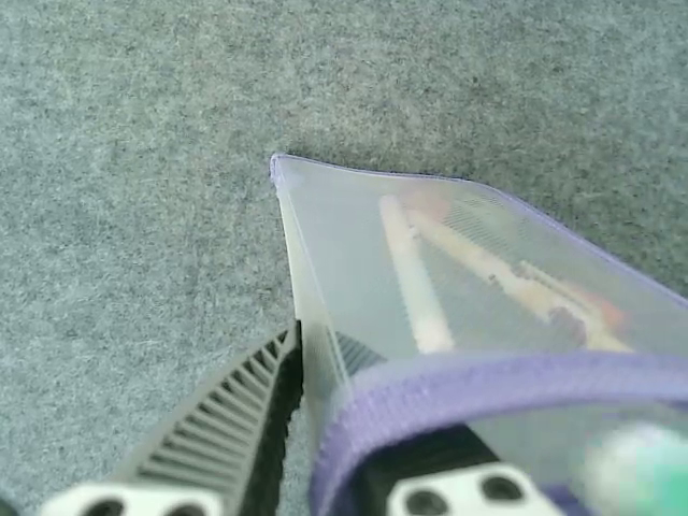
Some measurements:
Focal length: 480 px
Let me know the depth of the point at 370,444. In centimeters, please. 8.0 cm.
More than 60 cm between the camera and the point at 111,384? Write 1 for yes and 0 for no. 0
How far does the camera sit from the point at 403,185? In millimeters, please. 280 mm.
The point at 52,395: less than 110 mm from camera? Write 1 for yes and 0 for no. 0
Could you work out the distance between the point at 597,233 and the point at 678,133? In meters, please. 0.082 m.
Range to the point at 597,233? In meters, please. 0.290 m.
